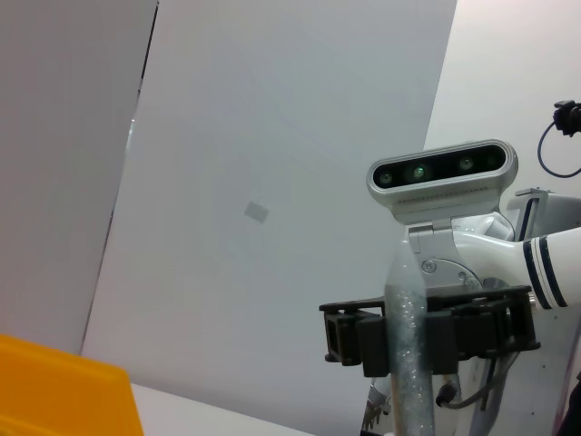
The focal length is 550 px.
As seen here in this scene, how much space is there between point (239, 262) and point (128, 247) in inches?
6.18

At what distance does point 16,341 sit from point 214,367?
36.0cm

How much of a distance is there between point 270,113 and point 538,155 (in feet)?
5.979

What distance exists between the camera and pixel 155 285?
2.540 feet

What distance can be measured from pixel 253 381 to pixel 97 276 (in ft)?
0.859

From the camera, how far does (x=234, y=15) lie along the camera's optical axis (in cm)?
76.7

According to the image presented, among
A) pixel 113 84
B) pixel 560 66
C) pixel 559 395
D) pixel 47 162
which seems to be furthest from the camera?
pixel 560 66

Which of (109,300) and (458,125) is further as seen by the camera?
(458,125)

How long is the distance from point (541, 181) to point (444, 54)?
5.695ft

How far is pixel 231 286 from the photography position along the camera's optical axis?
0.767 metres

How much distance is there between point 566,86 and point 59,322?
2211 mm

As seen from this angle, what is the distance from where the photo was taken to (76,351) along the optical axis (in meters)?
0.769

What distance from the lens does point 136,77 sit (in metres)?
0.763

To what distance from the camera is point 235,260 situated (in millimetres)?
766

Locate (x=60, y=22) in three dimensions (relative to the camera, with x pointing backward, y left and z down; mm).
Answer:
(-577, 231, -205)

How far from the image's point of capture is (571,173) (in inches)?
88.13

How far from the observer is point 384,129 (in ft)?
2.466

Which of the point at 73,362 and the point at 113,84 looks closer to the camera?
the point at 73,362

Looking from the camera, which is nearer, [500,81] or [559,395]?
[559,395]

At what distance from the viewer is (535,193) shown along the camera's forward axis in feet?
6.287

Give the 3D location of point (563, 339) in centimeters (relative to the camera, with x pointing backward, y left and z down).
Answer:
(-197.2, -98.5, 42.0)

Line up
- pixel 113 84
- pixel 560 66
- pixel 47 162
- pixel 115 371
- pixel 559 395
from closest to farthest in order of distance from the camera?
pixel 115 371, pixel 47 162, pixel 113 84, pixel 559 395, pixel 560 66

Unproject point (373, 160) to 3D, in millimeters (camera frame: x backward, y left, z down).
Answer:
(-752, -122, -82)
